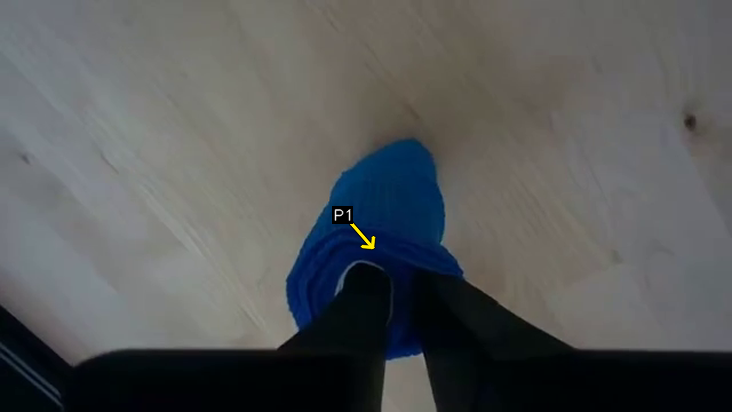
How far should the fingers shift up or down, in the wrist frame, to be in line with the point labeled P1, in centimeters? 1.5 cm up
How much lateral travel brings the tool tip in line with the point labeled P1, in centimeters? 0.9 cm to the left
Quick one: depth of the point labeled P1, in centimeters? around 9.2 cm
